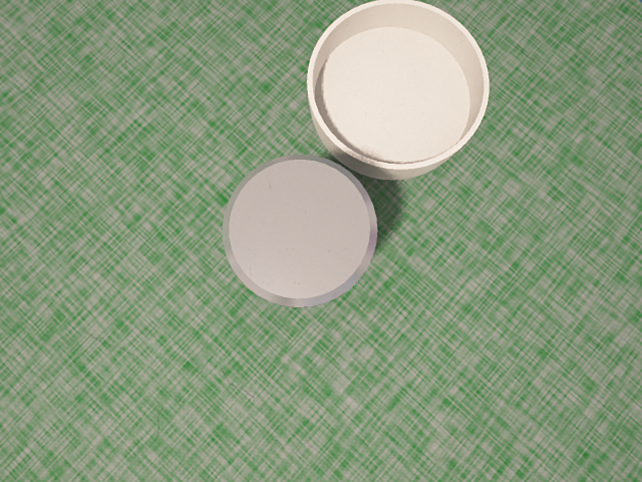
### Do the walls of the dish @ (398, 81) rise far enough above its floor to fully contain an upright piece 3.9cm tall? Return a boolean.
False

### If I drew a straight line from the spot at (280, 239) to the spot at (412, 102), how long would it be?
18.0cm.

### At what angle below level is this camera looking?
82°.

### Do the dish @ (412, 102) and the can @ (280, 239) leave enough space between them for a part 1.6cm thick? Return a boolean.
True

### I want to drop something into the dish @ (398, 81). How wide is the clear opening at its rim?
11.9cm.

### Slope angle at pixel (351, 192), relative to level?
1°.

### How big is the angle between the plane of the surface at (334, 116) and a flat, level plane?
0°.

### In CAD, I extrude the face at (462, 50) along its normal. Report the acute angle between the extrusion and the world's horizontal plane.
2°.

